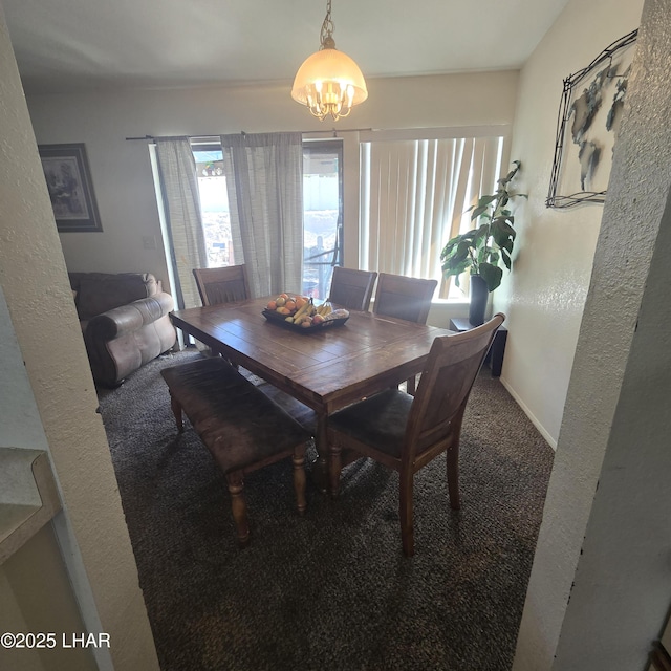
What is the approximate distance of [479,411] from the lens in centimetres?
246

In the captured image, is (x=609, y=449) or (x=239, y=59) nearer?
(x=609, y=449)

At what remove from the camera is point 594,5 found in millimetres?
1725

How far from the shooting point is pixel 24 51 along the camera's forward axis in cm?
247

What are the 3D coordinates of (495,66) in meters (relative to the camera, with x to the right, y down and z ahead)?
(1.31, -2.20, 2.80)

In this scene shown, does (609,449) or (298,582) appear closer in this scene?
(609,449)

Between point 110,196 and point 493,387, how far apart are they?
4.06m

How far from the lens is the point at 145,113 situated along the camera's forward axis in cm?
322

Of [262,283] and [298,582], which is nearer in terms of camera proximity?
[298,582]

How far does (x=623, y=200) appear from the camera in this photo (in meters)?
0.53

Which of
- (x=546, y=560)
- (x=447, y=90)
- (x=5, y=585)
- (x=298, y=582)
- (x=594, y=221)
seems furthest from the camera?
(x=447, y=90)

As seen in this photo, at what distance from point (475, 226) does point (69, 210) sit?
4094mm

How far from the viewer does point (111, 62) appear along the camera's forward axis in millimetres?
2678

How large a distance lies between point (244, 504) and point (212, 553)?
25 centimetres

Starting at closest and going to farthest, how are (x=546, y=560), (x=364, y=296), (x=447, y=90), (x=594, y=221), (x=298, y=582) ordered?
(x=546, y=560) < (x=298, y=582) < (x=594, y=221) < (x=364, y=296) < (x=447, y=90)

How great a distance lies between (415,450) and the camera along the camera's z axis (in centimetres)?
133

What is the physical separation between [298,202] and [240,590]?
9.90ft

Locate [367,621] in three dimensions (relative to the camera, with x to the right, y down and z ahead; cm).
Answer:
(11, 97, 116)

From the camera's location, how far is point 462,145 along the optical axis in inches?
122

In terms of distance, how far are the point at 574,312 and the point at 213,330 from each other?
1981mm

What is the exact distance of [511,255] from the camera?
2.91m

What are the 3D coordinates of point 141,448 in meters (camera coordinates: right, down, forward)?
(-1.19, 0.69, 2.10)

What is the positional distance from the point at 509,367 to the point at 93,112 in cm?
442
